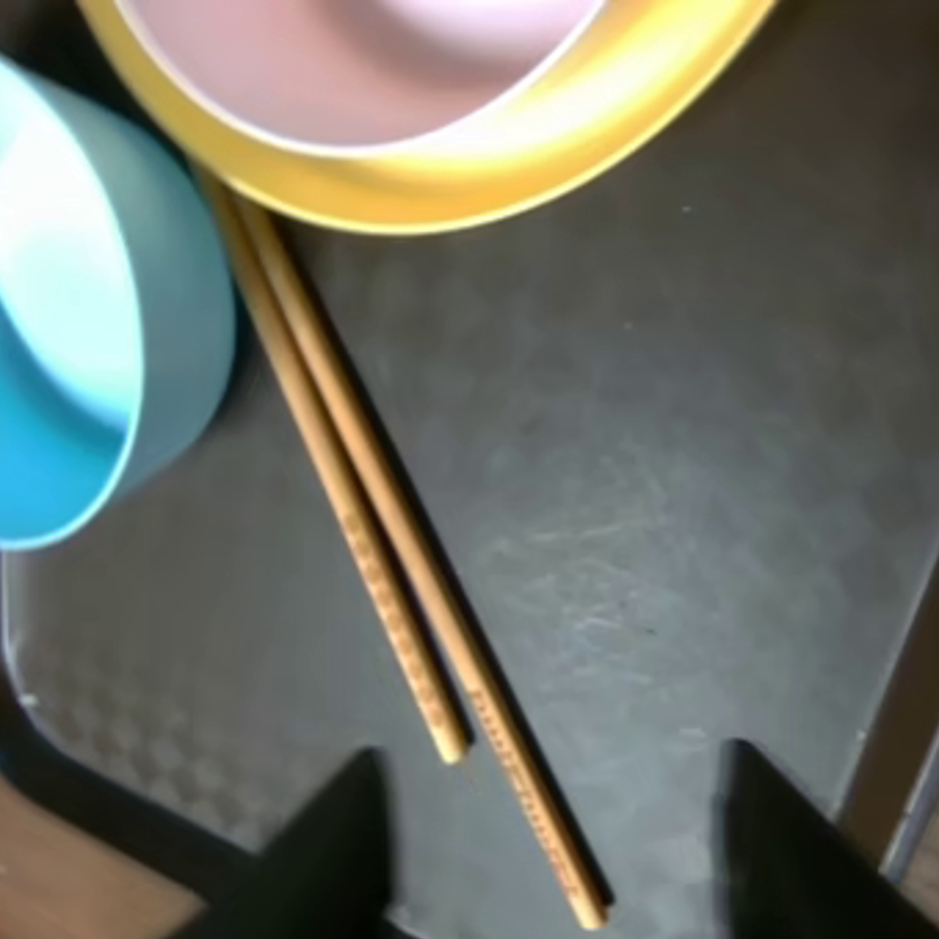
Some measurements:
Say the move that gets the fingers lined up with the plate at [506, 161]. Answer in centimeters.
=> Left: 1 cm, up: 6 cm
The light blue bowl at [9, 266], left or right of the fingertips, and how much in centimeters?
=> Left: 16 cm
how far ahead along the gripper direction is the plate at [506, 161]
Answer in centimeters.
=> 13 cm
Is the gripper going to be short of the light blue bowl at [9, 266] even after moving 13 cm in the direction it points?
=> Yep
